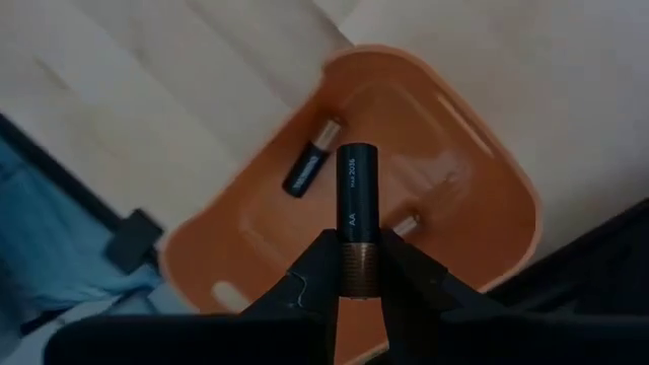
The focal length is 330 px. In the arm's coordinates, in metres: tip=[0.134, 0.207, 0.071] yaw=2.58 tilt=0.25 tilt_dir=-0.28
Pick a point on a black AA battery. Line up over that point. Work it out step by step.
Black AA battery: at (355, 193)
Where the gripper would land: (359, 241)
Offset right in the picture ≈ -0.002 m
Offset up in the picture ≈ 0.019 m
Picture right, in the arm's axes = (cos(yaw), sin(yaw)) = (cos(2.58), sin(2.58)) = (-0.846, 0.533)
Picture up, in the arm's axes = (-sin(yaw), cos(yaw)) = (-0.533, -0.846)
Move = offset right × picture right + offset up × picture up = -0.002 × (-0.846, 0.533) + 0.019 × (-0.533, -0.846) = (-0.008, -0.017) m
Target = tip + move = (0.134, 0.207) + (-0.008, -0.017) = (0.126, 0.190) m
Distance to move = √((-0.008)² + (-0.017)²) = 0.019 m
Lined up already (within 0.02 m)? 0.019 < 0.02, so yes
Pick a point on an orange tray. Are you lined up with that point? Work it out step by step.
Orange tray: at (477, 204)
Where the gripper would land: (359, 241)
Offset right in the picture ≈ 0.050 m
Offset up in the picture ≈ -0.016 m, ignoring height (the point only appears above the landing spot because of the viewpoint)
Picture right, in the arm's axes = (cos(yaw), sin(yaw)) = (cos(2.58), sin(2.58)) = (-0.846, 0.533)
Picture up, in the arm's axes = (-sin(yaw), cos(yaw)) = (-0.533, -0.846)
Move = offset right × picture right + offset up × picture up = 0.050 × (-0.846, 0.533) + (-0.016) × (-0.533, -0.846) = (-0.034, 0.040) m
Target = tip + move = (0.134, 0.207) + (-0.034, 0.040) = (0.100, 0.247) m
Distance to move = √((-0.034)² + 0.040²) = 0.052 m
Lined up (within 0.02 m)? 0.052 ≥ 0.02, so no
